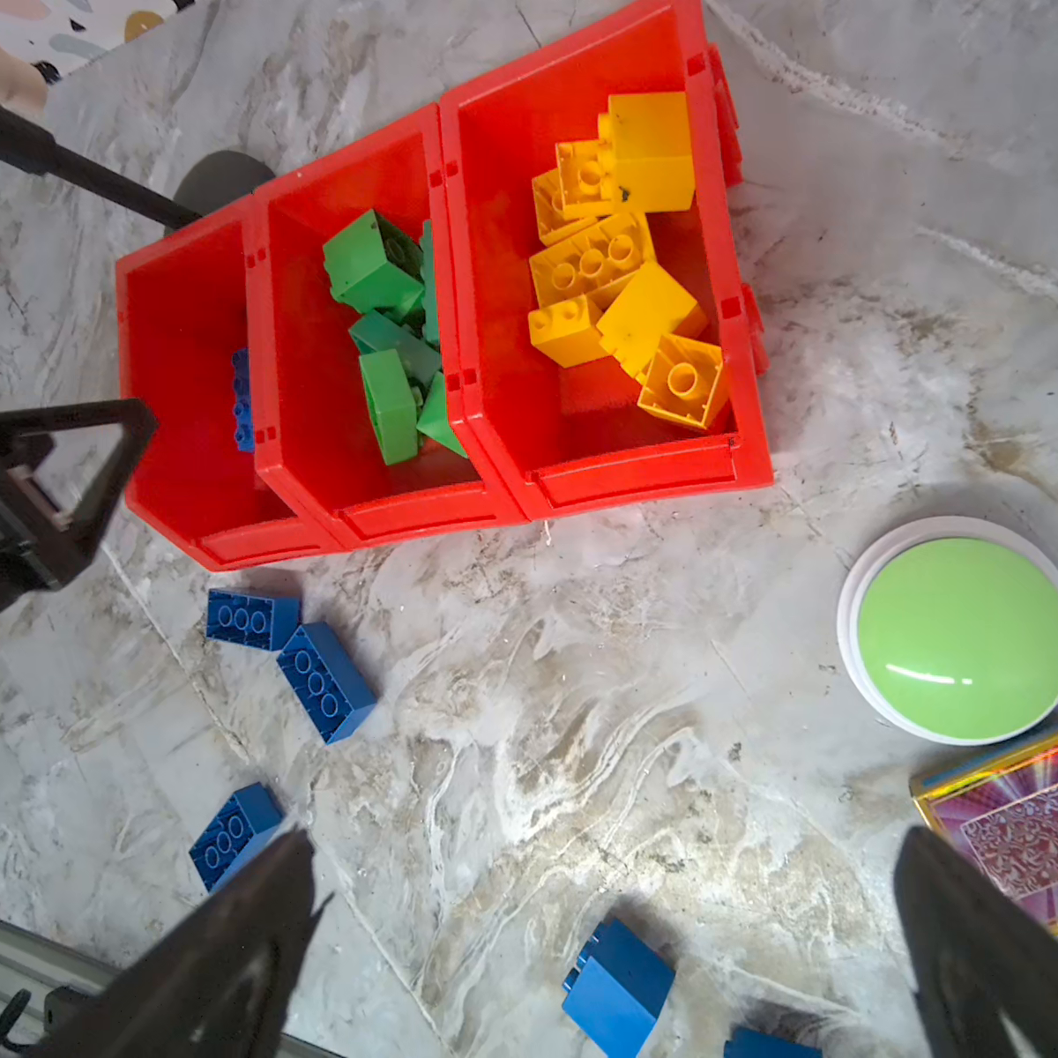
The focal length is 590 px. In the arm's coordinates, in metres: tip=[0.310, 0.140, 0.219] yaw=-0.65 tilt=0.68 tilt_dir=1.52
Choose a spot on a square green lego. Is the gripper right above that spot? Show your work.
Square green lego: pixel (391, 402)
Going straight down, the gripper lands at: (780, 669)
Offset right in the image ≈ -0.179 m
Offset up in the image ≈ 0.125 m
Image right, in the arm's axes = (cos(yaw), sin(yaw)) = (cos(-0.65), sin(-0.65)) = (0.796, -0.605)
Image up, in the arm's axes = (-sin(yaw), cos(yaw)) = (0.605, 0.796)
Move = offset right × image right + offset up × image up = -0.179 × (0.796, -0.605) + 0.125 × (0.605, 0.796) = (-0.067, 0.208) m
Goal = tip + move = (0.310, 0.140) + (-0.067, 0.208) = (0.243, 0.348) m
Distance to move = √((-0.067)² + 0.208²) = 0.219 m
Lined up (within 0.02 m)? 0.219 ≥ 0.02, so no
